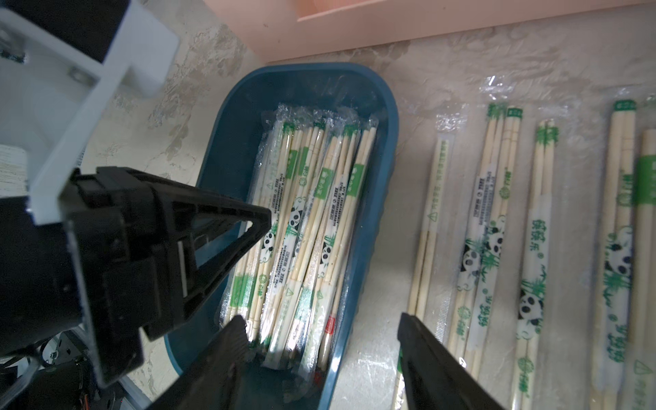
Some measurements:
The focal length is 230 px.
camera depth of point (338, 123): 0.214 m
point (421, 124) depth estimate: 0.196 m
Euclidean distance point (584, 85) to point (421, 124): 0.102 m
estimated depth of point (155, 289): 0.096 m
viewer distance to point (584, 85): 0.155 m
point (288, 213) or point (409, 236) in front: point (409, 236)
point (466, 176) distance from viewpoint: 0.174 m
